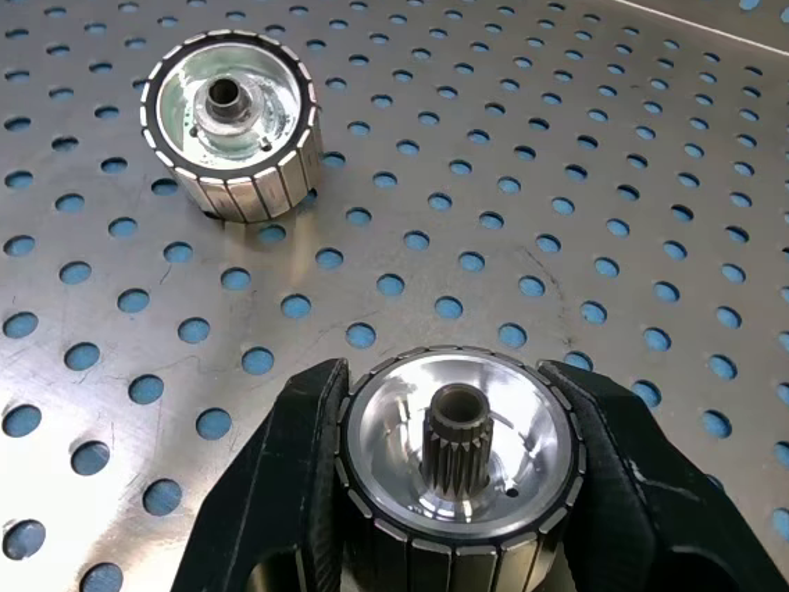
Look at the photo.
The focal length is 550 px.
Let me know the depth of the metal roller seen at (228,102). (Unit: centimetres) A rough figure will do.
around 12 centimetres
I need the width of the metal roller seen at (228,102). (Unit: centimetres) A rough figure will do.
around 4 centimetres
